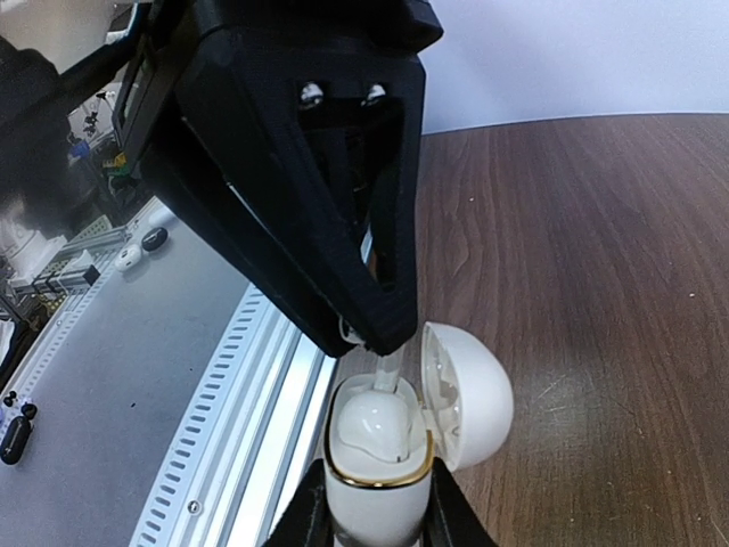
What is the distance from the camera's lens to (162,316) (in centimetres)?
41.0

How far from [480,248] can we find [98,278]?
61.0 centimetres

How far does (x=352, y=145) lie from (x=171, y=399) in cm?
31.3

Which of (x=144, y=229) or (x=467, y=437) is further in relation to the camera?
(x=144, y=229)

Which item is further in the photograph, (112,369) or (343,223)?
(112,369)

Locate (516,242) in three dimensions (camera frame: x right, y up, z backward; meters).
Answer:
(0.134, 0.026, -0.336)

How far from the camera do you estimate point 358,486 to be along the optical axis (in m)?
0.062

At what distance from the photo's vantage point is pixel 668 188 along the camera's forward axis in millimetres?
325

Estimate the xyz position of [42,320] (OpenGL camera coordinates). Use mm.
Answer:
(-639, -98, -561)

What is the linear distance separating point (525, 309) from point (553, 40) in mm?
448

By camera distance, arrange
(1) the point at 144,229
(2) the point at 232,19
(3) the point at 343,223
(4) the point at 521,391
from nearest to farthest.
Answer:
(2) the point at 232,19, (3) the point at 343,223, (4) the point at 521,391, (1) the point at 144,229

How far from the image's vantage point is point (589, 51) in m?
0.461

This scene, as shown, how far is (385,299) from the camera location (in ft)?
0.299

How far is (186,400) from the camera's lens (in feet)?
0.995

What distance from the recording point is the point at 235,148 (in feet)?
0.224

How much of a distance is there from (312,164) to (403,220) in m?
0.033

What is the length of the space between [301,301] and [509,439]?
0.178 m

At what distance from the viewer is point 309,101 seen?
7.5 centimetres

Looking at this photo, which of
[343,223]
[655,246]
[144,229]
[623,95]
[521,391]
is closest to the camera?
[343,223]

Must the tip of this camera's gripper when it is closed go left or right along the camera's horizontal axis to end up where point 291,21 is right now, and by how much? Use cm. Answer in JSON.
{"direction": "left", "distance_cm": 1.7}

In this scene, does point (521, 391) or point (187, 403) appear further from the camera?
point (187, 403)

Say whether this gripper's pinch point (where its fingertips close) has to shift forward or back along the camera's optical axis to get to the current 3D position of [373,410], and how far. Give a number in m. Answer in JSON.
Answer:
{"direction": "back", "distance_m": 0.021}

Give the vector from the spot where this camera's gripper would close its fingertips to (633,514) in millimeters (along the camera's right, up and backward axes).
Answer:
(143, -79, -56)

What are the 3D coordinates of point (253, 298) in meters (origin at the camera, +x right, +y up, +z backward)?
(-0.119, -0.028, -0.383)

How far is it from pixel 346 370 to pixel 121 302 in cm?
38.0

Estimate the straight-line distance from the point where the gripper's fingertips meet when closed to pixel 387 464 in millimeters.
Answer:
34

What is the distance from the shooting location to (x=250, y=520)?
21.1 cm
